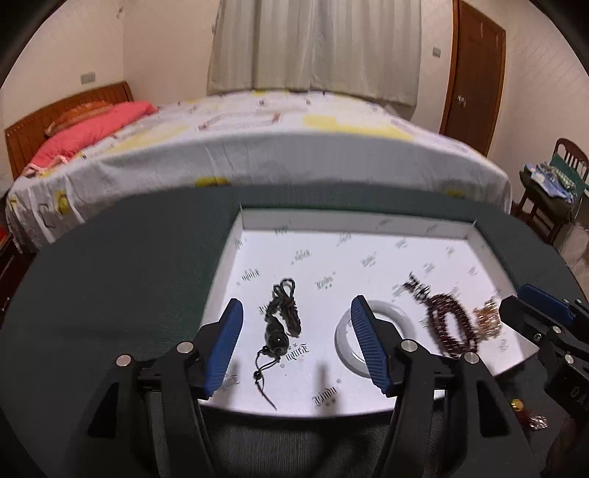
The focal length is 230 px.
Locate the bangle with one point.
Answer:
(387, 318)

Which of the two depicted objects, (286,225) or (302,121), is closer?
(286,225)

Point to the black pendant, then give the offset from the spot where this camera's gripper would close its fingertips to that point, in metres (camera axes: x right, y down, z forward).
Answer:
(278,343), offset (-0.014, 0.038, 0.027)

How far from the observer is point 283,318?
0.183 metres

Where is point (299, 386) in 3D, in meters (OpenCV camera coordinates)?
(0.002, 0.102, 0.140)

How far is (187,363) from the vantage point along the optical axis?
2.59 inches

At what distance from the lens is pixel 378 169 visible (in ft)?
1.387

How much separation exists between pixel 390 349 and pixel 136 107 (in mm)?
1589

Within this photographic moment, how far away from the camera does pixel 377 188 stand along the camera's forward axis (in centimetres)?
41.7

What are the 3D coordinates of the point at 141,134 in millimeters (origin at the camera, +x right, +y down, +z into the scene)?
(-510, -366, 543)

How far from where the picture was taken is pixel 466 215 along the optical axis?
35.8 cm

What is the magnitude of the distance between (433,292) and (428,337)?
5.7 cm

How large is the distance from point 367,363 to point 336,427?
8.2 cm

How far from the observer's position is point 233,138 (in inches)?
15.68

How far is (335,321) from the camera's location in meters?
0.183

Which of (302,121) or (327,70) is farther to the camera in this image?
(327,70)

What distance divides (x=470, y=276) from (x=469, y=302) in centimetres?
4.6

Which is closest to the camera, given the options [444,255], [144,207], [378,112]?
[444,255]

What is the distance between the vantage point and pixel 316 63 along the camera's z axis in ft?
4.130
